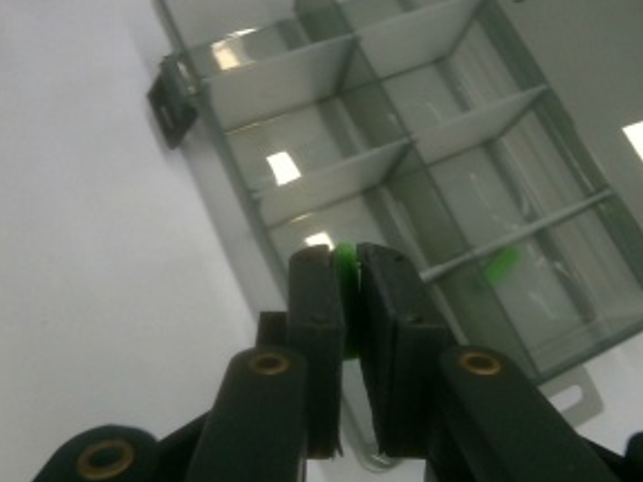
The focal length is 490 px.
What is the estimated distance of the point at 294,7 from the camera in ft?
0.756

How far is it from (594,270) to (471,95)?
0.098 m

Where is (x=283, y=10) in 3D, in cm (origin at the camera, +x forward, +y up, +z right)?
(23.0, 10.8, -1.8)

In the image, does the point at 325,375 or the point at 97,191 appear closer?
the point at 325,375

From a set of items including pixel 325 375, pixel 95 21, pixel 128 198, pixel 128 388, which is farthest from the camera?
pixel 95 21

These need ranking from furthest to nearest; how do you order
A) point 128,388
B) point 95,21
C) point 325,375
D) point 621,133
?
point 621,133 → point 95,21 → point 128,388 → point 325,375

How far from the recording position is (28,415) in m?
0.171

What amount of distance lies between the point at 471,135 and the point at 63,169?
0.173 meters

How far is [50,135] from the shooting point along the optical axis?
20.3 centimetres

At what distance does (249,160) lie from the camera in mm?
213

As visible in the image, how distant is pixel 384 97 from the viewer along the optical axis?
0.617 feet

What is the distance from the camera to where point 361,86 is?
0.201 metres

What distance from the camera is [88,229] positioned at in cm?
19.4

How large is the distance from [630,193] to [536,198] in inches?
1.81

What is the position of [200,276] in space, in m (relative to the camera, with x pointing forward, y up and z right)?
(0.196, -0.015, -0.049)

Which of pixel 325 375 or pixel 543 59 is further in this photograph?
pixel 543 59

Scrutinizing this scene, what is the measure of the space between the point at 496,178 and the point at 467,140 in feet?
0.089

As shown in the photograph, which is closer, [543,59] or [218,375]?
[218,375]

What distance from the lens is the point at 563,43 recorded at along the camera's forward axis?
0.832 feet

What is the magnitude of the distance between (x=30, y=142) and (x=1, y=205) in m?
0.030

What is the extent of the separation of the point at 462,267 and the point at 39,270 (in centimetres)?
16.3

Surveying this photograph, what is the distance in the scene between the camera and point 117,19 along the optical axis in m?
0.224

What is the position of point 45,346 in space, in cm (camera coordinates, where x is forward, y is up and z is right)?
(17.9, -4.0, -10.5)
